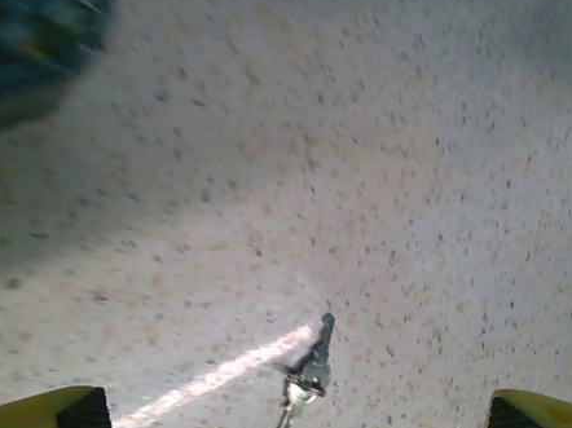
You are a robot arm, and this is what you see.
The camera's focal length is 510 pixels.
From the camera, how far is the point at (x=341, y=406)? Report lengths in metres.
The depth is 0.197 m.
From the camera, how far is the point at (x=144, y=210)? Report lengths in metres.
The depth is 0.159 m.
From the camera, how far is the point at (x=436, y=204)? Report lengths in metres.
The depth is 0.213 m.
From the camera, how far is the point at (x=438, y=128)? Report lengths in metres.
The depth is 0.211 m.
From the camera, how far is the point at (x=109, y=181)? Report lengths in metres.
The depth is 0.153 m.
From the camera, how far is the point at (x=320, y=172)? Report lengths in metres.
The depth is 0.187 m.
